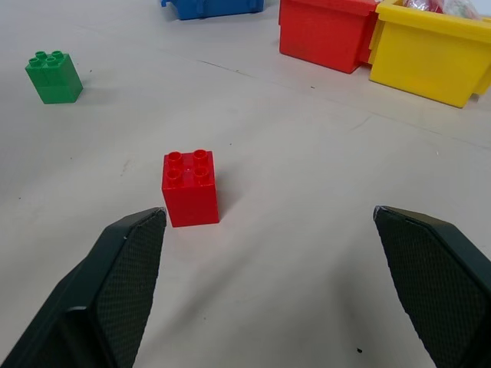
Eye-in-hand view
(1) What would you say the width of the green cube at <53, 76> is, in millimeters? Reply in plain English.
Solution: The estimated width of the green cube at <53, 76> is 39 millimeters.
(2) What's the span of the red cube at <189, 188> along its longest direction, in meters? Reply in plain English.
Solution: The actual length of the red cube at <189, 188> is close to 0.043 meters.
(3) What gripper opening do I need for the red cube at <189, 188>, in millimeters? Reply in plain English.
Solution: The breadth of the red cube at <189, 188> is about 28 millimeters.
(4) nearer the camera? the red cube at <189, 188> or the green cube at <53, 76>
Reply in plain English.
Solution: Of the two, the red cube at <189, 188> and the green cube at <53, 76>, the one nearest the camera is the red cube.
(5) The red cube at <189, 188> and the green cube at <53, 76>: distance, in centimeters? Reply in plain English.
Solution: The green cube at <53, 76> lies at a distance from the red cube at <189, 188> of about 20.4 centimeters.
